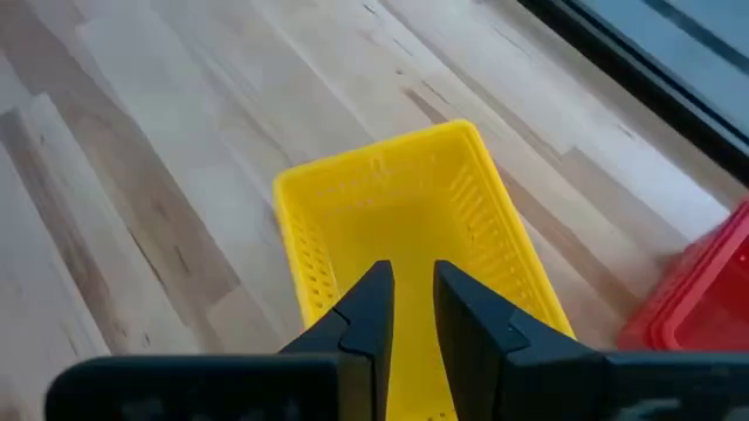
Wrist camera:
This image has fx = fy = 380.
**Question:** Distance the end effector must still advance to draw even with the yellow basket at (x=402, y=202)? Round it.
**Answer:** 6 in

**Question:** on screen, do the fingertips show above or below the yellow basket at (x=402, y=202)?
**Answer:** below

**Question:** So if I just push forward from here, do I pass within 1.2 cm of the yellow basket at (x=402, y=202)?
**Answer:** no

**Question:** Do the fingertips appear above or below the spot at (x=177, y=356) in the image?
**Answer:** above

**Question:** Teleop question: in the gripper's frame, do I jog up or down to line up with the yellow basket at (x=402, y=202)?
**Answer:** down

